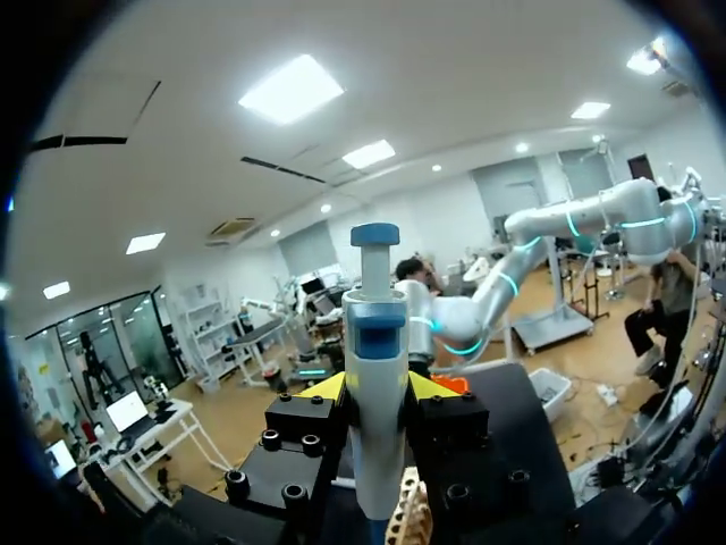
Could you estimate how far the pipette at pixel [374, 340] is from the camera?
8.1 centimetres
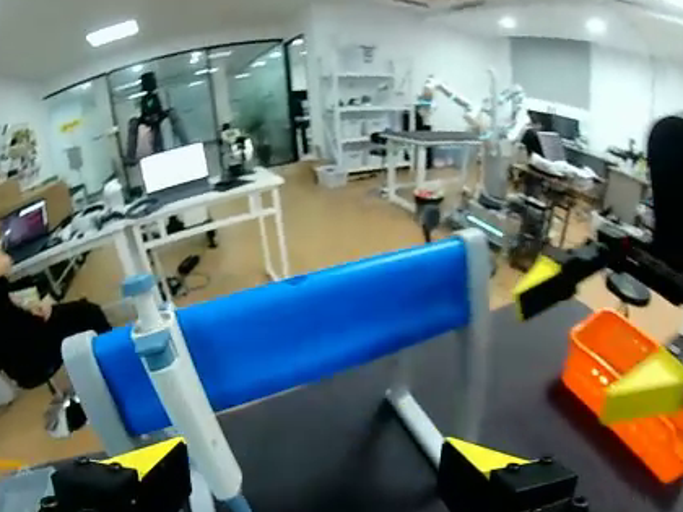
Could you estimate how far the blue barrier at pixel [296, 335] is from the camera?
20.6 centimetres
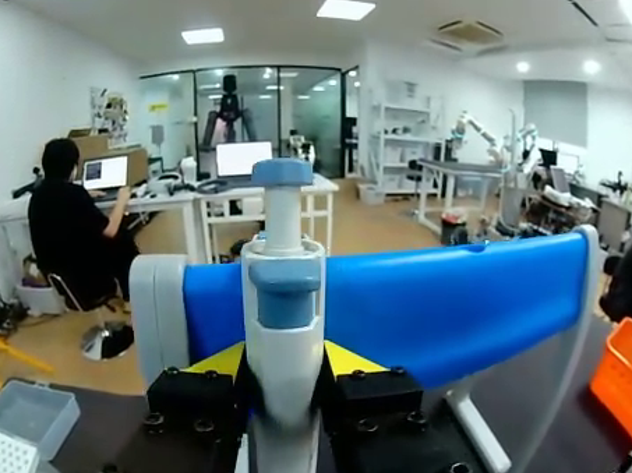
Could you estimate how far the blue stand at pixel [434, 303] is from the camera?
12.1 centimetres
